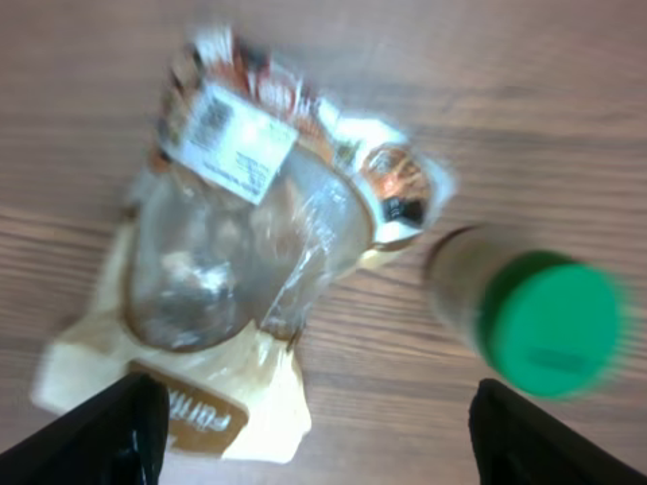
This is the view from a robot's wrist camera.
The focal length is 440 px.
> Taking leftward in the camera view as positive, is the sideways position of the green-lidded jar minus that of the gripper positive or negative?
negative
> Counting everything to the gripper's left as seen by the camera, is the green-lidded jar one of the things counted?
no
